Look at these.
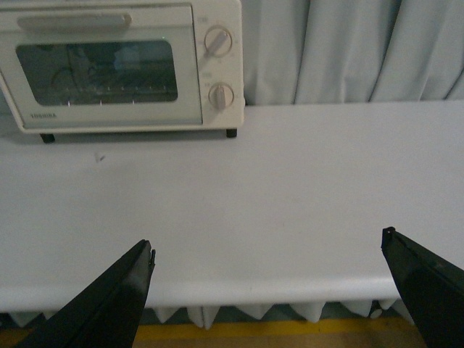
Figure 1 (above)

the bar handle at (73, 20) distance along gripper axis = 379 mm.
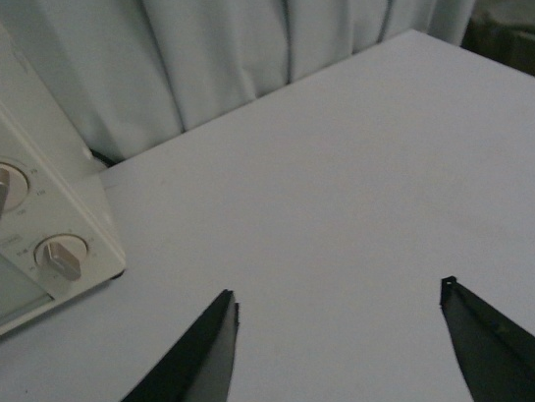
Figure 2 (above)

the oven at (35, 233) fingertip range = 260 mm.
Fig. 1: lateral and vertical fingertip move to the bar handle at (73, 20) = Left by 231 mm; up by 60 mm.
